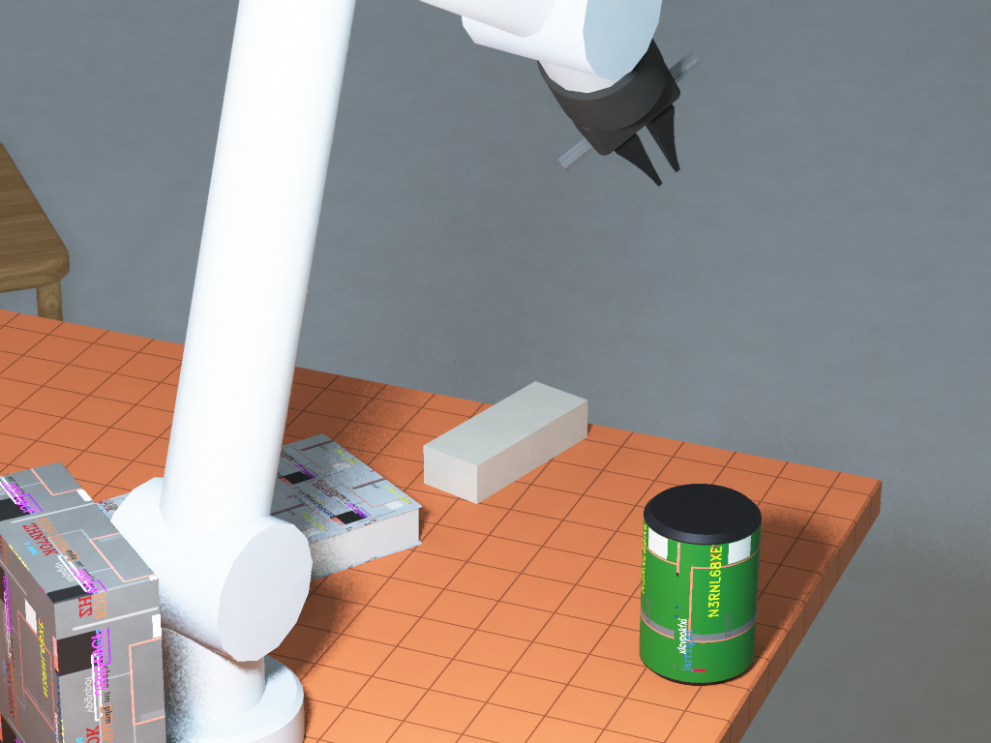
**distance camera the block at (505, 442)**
2.22 m

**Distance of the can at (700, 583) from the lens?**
1.96 m

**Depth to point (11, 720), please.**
1.79 m

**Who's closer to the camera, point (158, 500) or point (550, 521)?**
point (158, 500)

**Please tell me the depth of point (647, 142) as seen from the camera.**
5.11 m

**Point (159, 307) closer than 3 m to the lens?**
no

